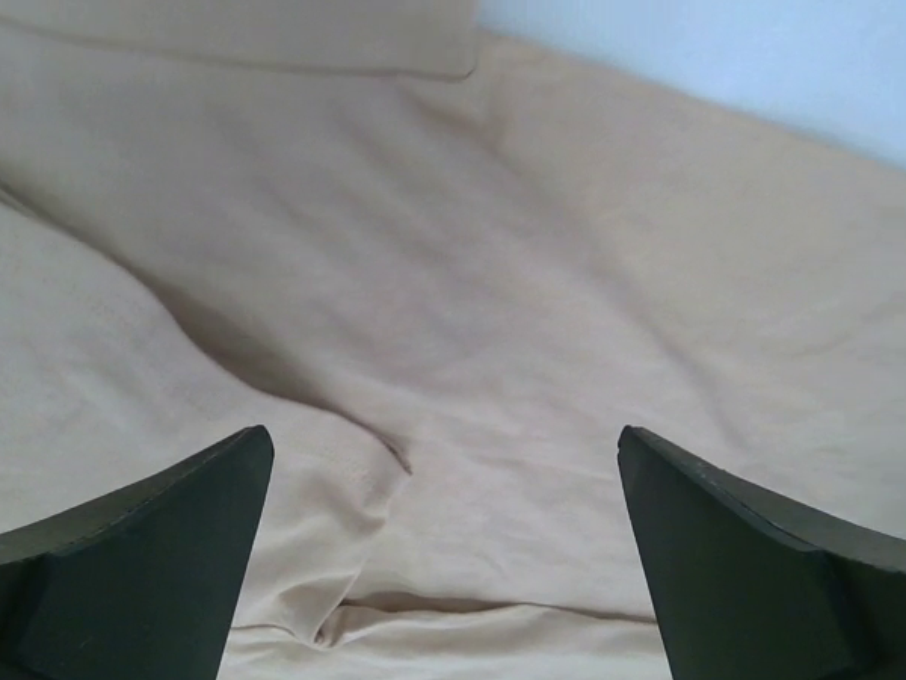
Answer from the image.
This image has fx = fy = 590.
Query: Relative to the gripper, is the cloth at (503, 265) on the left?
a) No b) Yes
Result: a
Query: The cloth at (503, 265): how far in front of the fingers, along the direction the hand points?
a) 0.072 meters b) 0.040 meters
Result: a
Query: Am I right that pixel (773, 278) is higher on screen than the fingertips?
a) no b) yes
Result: b
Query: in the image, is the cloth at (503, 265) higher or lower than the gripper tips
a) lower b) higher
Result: b
